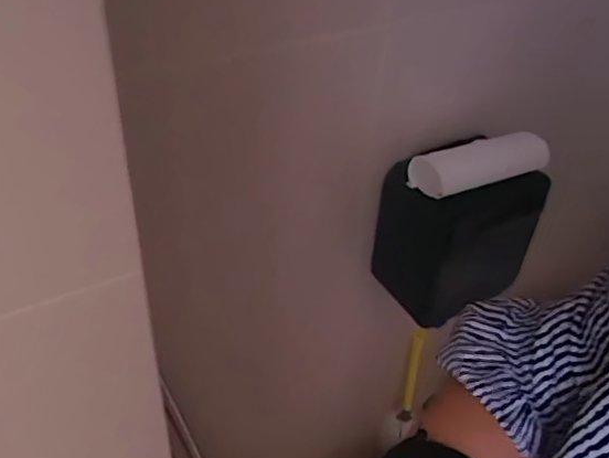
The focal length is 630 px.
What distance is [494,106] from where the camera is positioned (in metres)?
1.04

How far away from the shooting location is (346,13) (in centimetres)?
70.3

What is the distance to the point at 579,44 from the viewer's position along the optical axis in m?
0.98

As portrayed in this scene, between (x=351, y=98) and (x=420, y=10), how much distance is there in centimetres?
19.0

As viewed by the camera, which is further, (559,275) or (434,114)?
(559,275)

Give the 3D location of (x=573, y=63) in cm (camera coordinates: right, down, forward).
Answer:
(42.8, -26.4, 100.9)

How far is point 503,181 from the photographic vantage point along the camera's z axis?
0.87 meters

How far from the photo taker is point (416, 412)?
4.797 feet

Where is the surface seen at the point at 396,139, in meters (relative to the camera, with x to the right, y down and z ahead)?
(0.153, -0.148, 1.047)

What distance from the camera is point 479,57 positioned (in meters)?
0.91

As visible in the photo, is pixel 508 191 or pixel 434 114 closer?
pixel 508 191

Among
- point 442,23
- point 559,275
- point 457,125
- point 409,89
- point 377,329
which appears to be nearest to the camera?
point 442,23

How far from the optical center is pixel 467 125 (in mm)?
1058

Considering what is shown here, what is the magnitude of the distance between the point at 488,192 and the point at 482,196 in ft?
0.03

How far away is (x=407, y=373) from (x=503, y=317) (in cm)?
104.3

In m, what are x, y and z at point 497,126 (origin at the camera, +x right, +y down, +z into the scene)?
(0.330, -0.176, 1.084)

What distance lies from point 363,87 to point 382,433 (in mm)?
893

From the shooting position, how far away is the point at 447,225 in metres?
0.86

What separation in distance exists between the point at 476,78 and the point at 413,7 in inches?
10.10

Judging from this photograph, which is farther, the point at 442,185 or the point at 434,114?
the point at 434,114

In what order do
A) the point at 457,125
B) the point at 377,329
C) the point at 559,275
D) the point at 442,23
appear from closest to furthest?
the point at 442,23 → the point at 457,125 → the point at 377,329 → the point at 559,275

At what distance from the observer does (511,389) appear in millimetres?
400

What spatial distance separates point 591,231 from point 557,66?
2.216 feet
